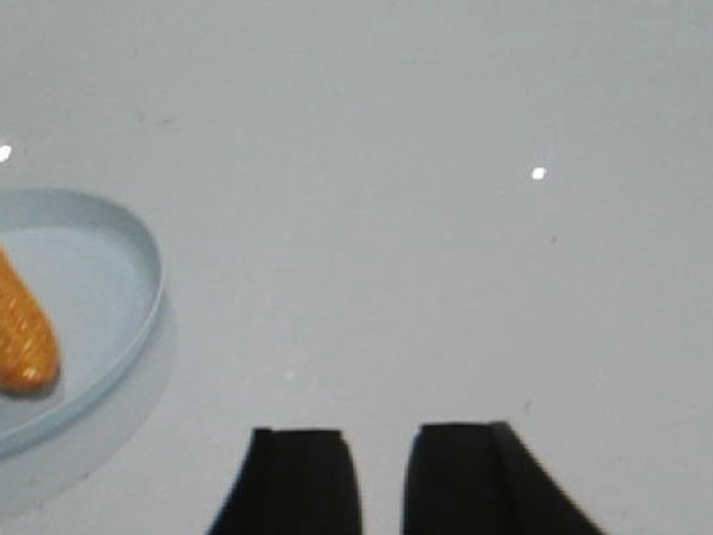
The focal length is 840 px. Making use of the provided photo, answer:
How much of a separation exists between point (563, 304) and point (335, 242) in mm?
131

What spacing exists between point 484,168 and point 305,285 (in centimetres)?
14.5

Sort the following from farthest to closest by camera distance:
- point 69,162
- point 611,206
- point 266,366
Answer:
1. point 69,162
2. point 611,206
3. point 266,366

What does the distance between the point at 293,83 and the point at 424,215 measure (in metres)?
0.179

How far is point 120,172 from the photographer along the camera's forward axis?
21.33 inches

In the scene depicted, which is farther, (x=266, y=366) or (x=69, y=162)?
(x=69, y=162)

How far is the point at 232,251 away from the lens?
1.574ft

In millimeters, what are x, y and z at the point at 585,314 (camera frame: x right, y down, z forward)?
(116, 24, 428)

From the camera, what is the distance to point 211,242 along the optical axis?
486mm

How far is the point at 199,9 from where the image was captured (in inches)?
27.70

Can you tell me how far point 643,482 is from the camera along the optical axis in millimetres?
357

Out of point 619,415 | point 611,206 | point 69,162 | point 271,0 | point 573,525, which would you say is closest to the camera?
point 573,525

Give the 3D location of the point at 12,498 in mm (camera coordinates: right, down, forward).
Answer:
(-148, 99, 370)

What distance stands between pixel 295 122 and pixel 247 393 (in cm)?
23.3

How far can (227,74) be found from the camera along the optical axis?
0.625 m

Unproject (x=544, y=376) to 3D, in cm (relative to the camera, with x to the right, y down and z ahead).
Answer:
(8.9, 5.2, 40.1)

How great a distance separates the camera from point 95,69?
0.639 m

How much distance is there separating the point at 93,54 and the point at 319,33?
0.576 ft

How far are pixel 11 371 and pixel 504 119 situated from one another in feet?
1.120

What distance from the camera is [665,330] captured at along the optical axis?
419 mm

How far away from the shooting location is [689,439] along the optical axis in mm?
371

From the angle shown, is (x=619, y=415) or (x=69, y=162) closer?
(x=619, y=415)

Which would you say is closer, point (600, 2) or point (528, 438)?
point (528, 438)
